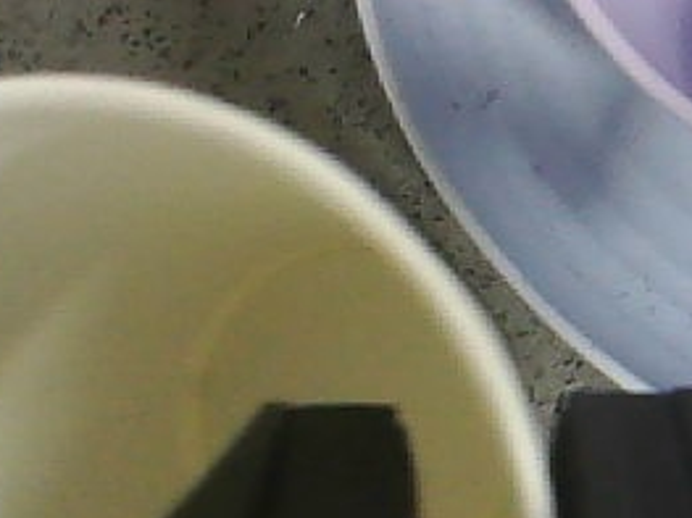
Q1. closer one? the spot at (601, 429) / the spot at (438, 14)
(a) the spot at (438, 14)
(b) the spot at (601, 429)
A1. (b) the spot at (601, 429)

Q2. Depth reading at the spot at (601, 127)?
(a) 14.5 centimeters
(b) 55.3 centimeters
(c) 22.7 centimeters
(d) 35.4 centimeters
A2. (c) 22.7 centimeters

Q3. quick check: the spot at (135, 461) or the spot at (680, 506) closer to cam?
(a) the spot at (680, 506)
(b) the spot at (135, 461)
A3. (a) the spot at (680, 506)

